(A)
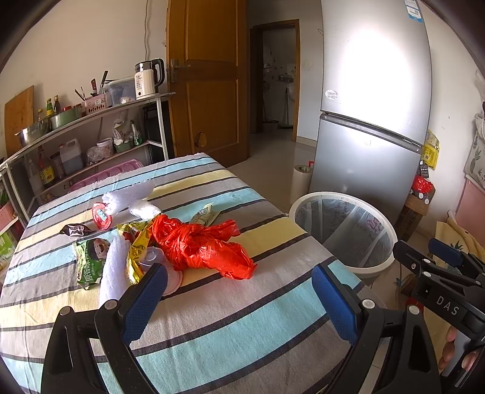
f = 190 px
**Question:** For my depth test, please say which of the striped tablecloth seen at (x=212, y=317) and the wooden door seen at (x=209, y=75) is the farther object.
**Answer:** The wooden door.

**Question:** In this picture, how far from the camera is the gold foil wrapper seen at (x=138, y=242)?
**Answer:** Estimated at 0.173 meters.

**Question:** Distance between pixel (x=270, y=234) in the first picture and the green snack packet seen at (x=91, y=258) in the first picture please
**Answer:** I'd say 0.236 meters.

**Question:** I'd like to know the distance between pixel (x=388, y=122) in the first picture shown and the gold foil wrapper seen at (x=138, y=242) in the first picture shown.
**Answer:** Roughly 0.823 meters.

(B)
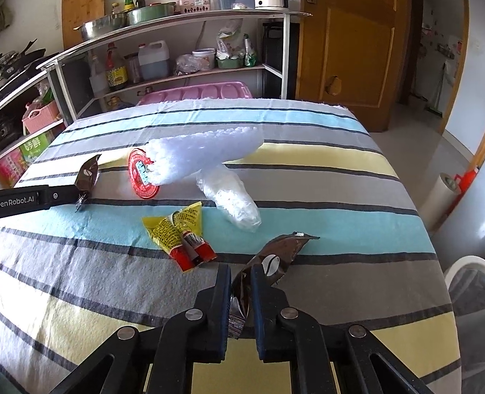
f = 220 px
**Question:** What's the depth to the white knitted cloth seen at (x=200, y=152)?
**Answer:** 0.167 meters.

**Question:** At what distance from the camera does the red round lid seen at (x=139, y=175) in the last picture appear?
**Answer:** 0.183 meters from the camera.

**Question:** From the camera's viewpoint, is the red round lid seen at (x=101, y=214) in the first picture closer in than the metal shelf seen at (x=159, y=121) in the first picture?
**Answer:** Yes.

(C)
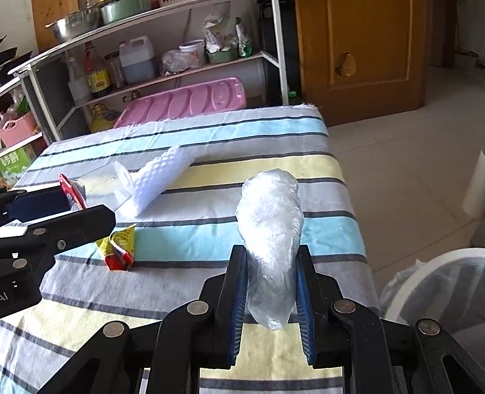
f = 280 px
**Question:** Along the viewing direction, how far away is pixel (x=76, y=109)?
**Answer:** 1.159 meters or so.

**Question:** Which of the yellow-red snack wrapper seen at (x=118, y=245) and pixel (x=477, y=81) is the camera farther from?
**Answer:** pixel (x=477, y=81)

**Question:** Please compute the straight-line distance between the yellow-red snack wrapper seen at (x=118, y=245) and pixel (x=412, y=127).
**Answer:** Just about 1.483 meters.

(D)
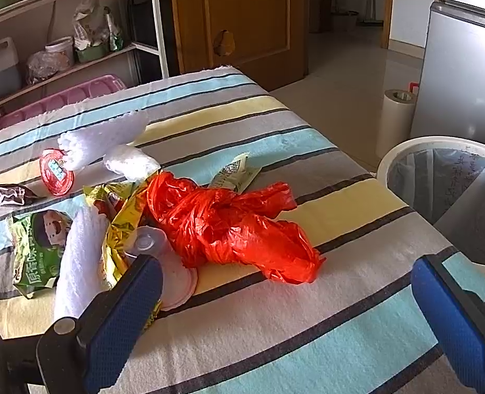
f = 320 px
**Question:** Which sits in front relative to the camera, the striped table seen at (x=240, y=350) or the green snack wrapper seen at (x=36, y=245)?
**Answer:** The nearer one is the striped table.

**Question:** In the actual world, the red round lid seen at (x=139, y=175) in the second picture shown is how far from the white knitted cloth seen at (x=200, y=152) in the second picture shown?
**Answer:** roughly 0.064 meters

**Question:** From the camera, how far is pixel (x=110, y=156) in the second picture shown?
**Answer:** About 0.249 meters from the camera.

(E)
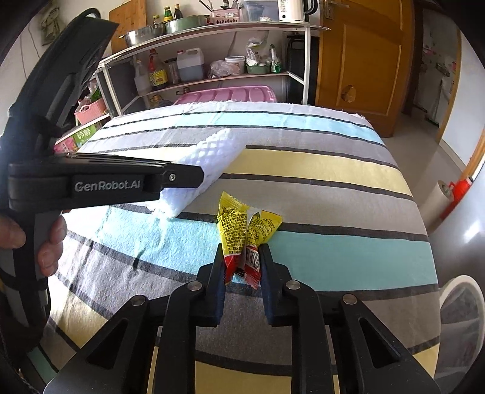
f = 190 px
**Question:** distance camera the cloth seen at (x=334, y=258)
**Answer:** Around 0.117 meters.

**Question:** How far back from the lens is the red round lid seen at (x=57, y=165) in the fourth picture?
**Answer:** That's 0.272 meters.

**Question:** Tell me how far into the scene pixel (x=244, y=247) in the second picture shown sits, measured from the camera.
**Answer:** Pixel (x=244, y=247) in the second picture shown sits about 0.154 meters away.

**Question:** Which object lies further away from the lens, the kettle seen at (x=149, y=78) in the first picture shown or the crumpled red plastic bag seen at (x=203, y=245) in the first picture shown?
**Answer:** I think the kettle.

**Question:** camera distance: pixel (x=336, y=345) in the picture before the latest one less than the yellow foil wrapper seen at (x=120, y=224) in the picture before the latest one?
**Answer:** Yes.

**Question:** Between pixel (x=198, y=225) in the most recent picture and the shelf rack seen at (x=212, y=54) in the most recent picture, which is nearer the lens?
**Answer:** It's pixel (x=198, y=225) in the most recent picture.

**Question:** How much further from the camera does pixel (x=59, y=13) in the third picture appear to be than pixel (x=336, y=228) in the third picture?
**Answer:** My estimate is 0.678 meters.

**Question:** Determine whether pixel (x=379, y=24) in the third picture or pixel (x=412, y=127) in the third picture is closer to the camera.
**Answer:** That's pixel (x=379, y=24) in the third picture.

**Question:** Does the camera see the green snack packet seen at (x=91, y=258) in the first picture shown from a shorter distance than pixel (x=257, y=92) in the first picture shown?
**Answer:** Yes.

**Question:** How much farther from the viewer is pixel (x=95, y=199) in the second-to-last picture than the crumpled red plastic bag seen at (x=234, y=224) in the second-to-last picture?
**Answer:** Estimated 0.054 meters.

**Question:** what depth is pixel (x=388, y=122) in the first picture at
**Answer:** I'd estimate 0.479 meters.

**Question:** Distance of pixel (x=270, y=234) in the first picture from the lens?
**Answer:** Roughly 0.245 meters from the viewpoint.

